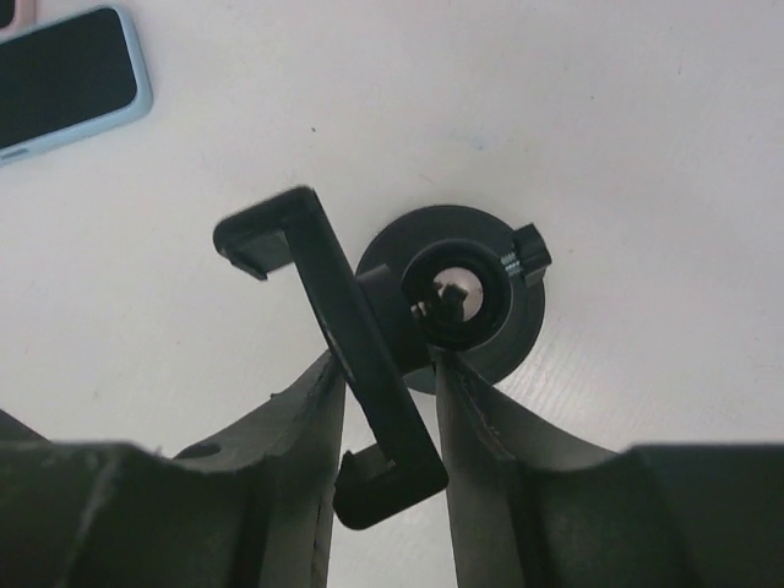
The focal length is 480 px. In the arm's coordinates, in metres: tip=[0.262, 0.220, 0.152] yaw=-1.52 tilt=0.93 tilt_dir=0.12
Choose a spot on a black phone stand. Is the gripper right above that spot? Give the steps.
Black phone stand: at (472, 300)
Going straight down, the gripper lands at: (388, 356)
Error right in the image ≈ 0.024 m
Error up in the image ≈ 0.016 m
Image right, in the arm's axes = (cos(yaw), sin(yaw)) = (cos(-1.52), sin(-1.52)) = (0.051, -0.999)
Image up, in the arm's axes = (-sin(yaw), cos(yaw)) = (0.999, 0.051)
Move = error right · image right + error up · image up = 0.024 · (0.051, -0.999) + 0.016 · (0.999, 0.051) = (0.017, -0.023) m
Goal = tip + move = (0.262, 0.220) + (0.017, -0.023) = (0.279, 0.197) m
Distance to move = √(0.017² + (-0.023)²) = 0.029 m
Lined up (within 0.02 m)? 0.029 ≥ 0.02, so no
